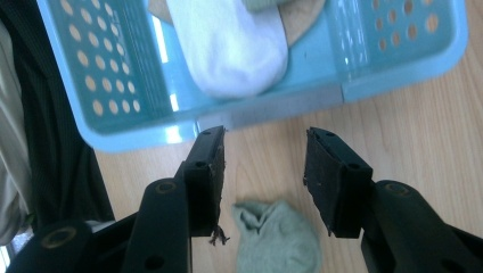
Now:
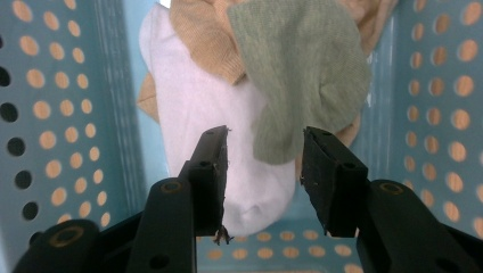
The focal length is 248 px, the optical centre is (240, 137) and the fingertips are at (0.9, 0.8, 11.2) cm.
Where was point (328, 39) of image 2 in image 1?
out of view
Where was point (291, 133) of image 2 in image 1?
out of view
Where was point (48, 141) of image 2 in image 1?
[76, 35]
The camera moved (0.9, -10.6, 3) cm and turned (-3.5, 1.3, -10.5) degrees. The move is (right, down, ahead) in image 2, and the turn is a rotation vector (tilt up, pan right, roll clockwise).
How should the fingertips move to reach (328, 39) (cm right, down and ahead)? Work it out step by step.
In image 1: out of view, so can't triangulate
Depth by eye ≈ 11.8 cm
Right of the camera = (x - centre x) · depth / focal length = (328 - 240) · 11.8 / 248 = 4.2 cm
Down from the camera = (y - centre y) · depth / focal length = (39 - 137) · 11.8 / 248 = -4.7 cm
Offset = (right, down, depth) - fingertips = (4.2, -4.7, 11.8) - (0.9, 0.8, 11.2) = (3.3, -5.5, 0.6) cm
Would the fingertips close on that exact spot? no
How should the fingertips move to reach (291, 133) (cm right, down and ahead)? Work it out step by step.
In image 1: out of view, so can't triangulate
Depth by eye ≈ 11.8 cm
Right of the camera = (x - centre x) · depth / focal length = (291 - 240) · 11.8 / 248 = 2.4 cm
Down from the camera = (y - centre y) · depth / focal length = (133 - 137) · 11.8 / 248 = -0.2 cm
Offset = (right, down, depth) - fingertips = (2.4, -0.2, 11.8) - (0.9, 0.8, 11.2) = (1.5, -1.0, 0.6) cm
Would the fingertips close on that exact spot? maybe
